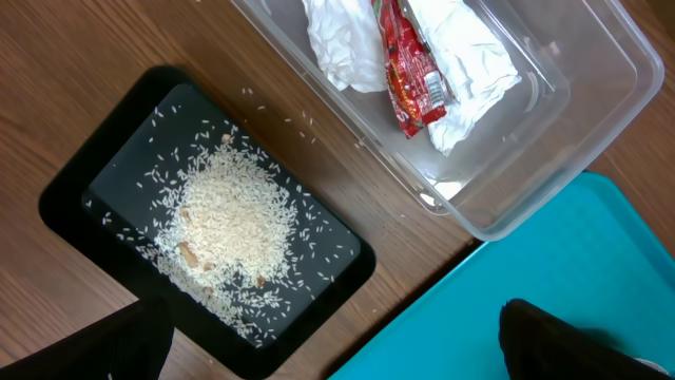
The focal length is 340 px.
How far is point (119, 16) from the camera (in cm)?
32.1
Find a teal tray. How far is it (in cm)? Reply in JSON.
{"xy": [582, 262], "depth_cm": 38.3}
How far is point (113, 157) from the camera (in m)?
0.336
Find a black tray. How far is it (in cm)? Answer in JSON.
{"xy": [92, 190], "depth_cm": 34.0}
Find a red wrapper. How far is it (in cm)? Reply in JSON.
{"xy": [416, 79], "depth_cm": 31.4}
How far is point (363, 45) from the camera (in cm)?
30.9
